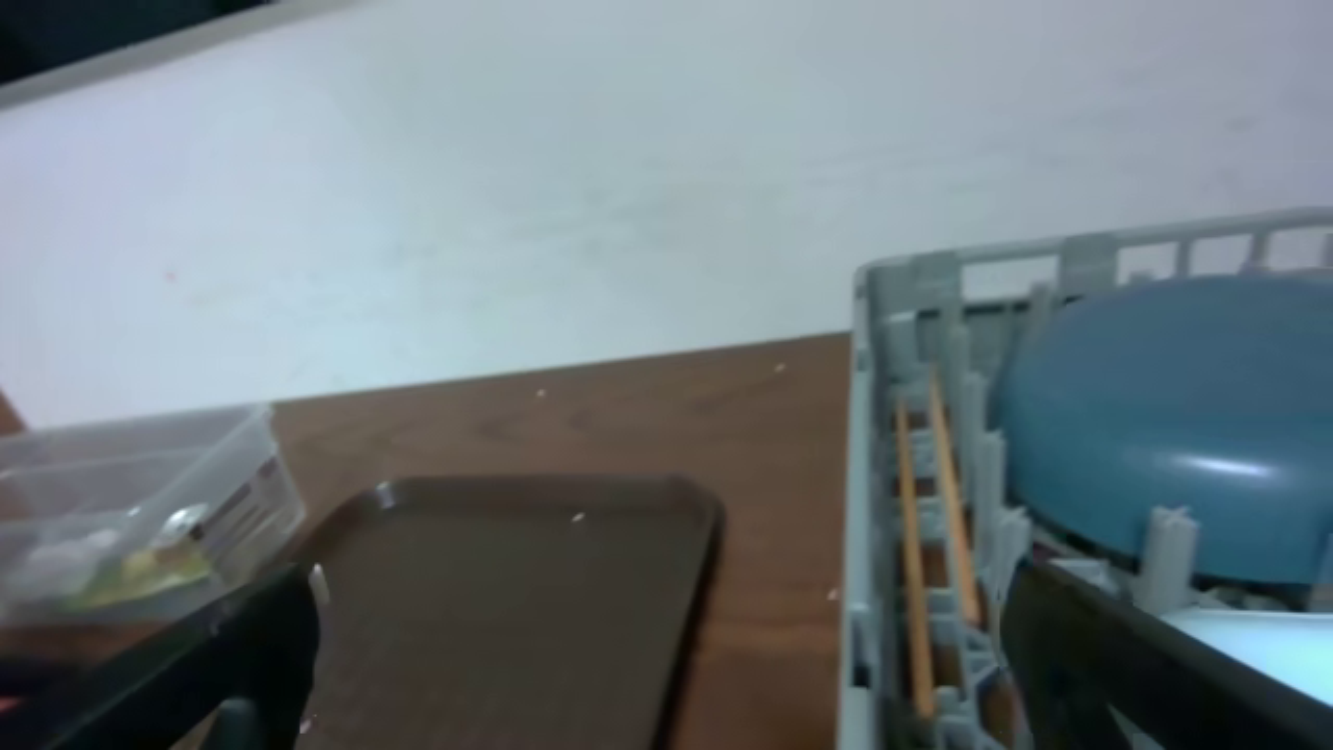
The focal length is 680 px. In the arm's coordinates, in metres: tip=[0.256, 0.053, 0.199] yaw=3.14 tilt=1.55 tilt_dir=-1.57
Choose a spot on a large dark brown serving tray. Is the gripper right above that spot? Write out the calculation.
Large dark brown serving tray: at (515, 582)
Where the gripper would land: below the image
Offset right in the image ≈ -0.143 m
Offset up in the image ≈ 0.248 m
Image right, in the arm's axes = (cos(yaw), sin(yaw)) = (cos(3.14), sin(3.14)) = (-1.000, 0.002)
Image up, in the arm's axes = (-sin(yaw), cos(yaw)) = (-0.002, -1.000)
Move = offset right · image right + offset up · image up = -0.143 · (-1.000, 0.002) + 0.248 · (-0.002, -1.000) = (0.143, -0.248) m
Target = tip + move = (0.256, 0.053) + (0.143, -0.248) = (0.399, -0.195) m
Distance to move = √(0.143² + (-0.248)²) = 0.286 m
Lined up (within 0.02 m)? 0.286 ≥ 0.02, so no
